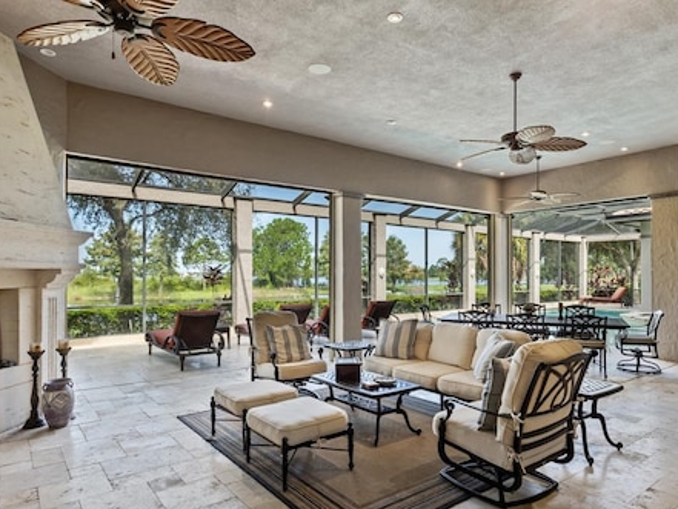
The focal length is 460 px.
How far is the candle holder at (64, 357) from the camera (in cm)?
496.9
